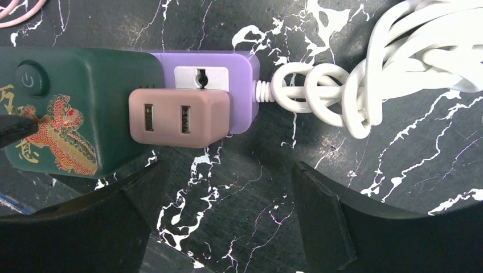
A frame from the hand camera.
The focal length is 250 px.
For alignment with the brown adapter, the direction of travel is left.
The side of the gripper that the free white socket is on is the left.
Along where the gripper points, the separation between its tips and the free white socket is 0.044 metres.
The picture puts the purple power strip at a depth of 0.141 metres.
